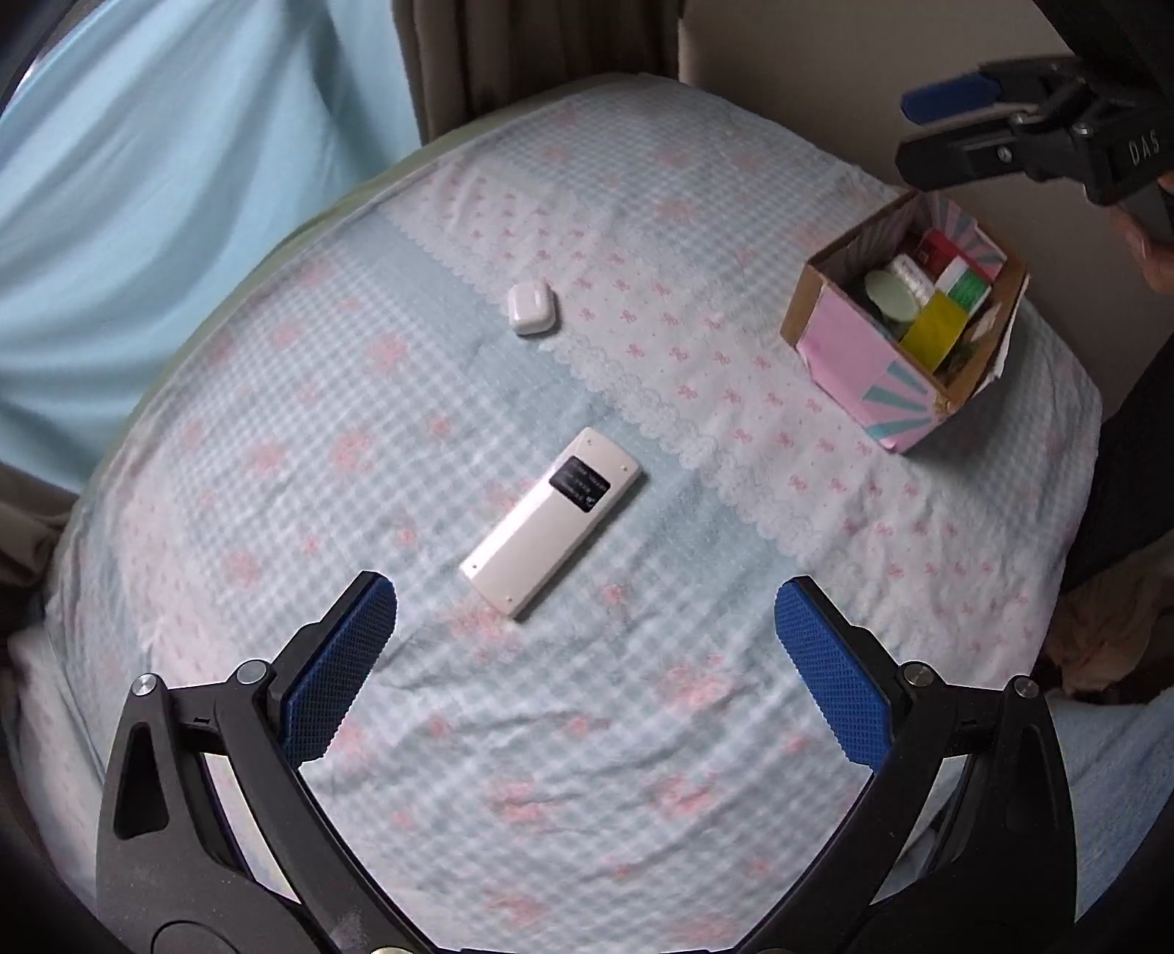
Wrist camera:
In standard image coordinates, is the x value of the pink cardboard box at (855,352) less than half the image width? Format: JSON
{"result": "no"}

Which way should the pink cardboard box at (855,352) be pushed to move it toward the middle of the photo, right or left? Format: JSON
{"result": "left"}

